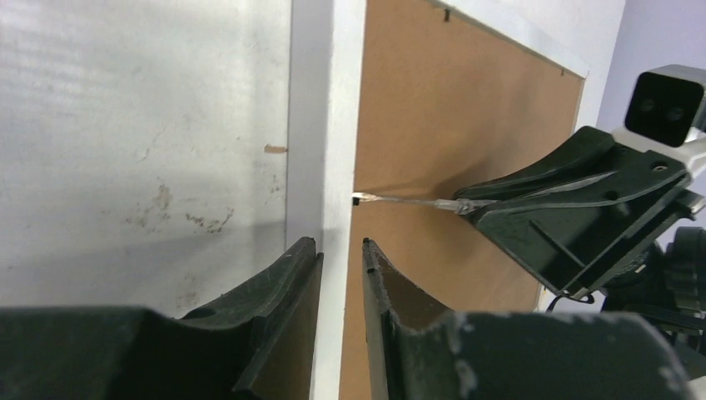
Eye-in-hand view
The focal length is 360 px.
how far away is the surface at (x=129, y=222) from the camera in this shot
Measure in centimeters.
12.1 centimeters.
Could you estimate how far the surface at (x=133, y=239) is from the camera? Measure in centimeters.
About 12.3 centimeters from the camera.
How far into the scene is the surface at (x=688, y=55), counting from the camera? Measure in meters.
The depth is 0.610 meters.
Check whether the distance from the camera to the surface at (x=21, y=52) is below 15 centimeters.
yes
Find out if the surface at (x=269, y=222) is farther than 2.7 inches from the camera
yes
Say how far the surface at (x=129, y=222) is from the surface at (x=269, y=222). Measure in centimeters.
The distance is about 5.8 centimeters.
